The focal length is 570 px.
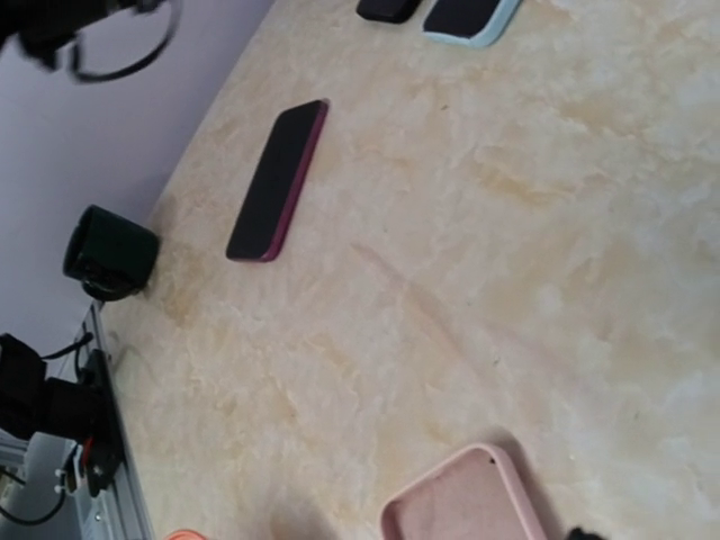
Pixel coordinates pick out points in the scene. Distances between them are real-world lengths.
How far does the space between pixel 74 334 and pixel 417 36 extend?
656 mm

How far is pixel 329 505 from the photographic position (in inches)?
12.26

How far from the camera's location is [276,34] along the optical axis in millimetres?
626

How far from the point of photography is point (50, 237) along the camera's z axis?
28.09 inches

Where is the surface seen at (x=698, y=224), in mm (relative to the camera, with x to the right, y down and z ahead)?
(142, -19, 215)

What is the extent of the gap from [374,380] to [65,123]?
561mm

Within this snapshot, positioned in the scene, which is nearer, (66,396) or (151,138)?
(66,396)

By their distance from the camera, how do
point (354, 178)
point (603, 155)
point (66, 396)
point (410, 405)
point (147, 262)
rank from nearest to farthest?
1. point (603, 155)
2. point (410, 405)
3. point (354, 178)
4. point (66, 396)
5. point (147, 262)

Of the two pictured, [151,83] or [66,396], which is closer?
[66,396]

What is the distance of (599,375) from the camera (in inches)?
8.90

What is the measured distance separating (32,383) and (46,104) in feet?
1.115

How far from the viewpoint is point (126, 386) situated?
1.928ft

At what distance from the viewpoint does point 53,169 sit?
67.8cm

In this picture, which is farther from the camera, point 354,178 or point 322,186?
point 322,186

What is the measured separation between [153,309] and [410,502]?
41.7 centimetres

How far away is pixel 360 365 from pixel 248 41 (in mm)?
543

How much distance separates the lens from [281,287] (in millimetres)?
426

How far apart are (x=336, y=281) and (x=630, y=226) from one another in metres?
0.196

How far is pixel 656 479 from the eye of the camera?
0.634 feet

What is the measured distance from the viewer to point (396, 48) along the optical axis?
428mm

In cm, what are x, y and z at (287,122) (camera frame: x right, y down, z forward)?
(-6.0, -13.2, 50.2)

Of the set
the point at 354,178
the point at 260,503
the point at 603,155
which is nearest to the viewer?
the point at 603,155

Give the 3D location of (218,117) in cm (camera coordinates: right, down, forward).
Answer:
(-16.1, -18.1, 66.1)
